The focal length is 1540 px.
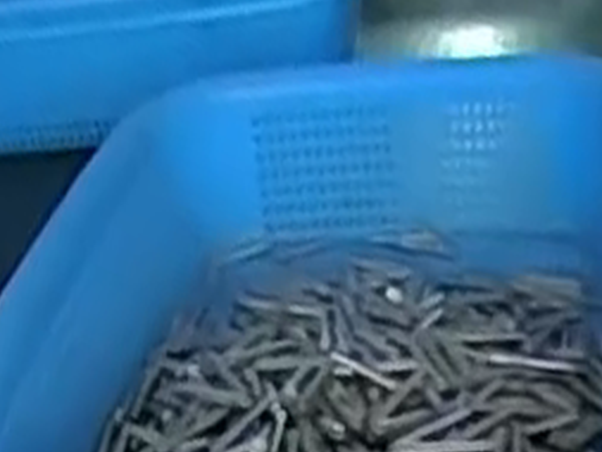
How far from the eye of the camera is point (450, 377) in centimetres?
51.5

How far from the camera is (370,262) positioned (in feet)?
2.06

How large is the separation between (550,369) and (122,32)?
308mm

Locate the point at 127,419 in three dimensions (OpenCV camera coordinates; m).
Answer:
(-0.061, 0.068, 0.539)

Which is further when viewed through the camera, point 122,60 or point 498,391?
point 122,60

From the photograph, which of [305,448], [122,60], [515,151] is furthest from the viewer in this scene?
[122,60]

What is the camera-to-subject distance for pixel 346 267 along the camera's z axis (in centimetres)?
62.2

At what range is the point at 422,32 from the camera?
1.01 meters

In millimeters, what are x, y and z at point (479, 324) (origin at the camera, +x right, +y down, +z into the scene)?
(65, 36, 559)

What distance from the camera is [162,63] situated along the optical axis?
0.77 meters

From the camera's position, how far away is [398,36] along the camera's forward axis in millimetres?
1024

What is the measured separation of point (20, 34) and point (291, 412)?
1.036 ft

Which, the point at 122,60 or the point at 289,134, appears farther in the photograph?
the point at 122,60

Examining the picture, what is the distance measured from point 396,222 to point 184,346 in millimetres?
111

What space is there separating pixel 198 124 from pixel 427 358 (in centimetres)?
16.2

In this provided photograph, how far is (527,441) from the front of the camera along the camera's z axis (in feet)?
1.60

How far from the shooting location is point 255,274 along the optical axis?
635mm

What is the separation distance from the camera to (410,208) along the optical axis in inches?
24.89

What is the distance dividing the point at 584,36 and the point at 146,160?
0.53 meters

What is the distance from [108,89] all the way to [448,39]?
11.96 inches

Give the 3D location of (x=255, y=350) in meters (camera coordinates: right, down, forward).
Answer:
(-0.016, 0.044, 0.545)

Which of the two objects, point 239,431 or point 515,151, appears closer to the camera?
point 239,431

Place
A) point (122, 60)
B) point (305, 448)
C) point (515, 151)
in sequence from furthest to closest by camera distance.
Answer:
1. point (122, 60)
2. point (515, 151)
3. point (305, 448)
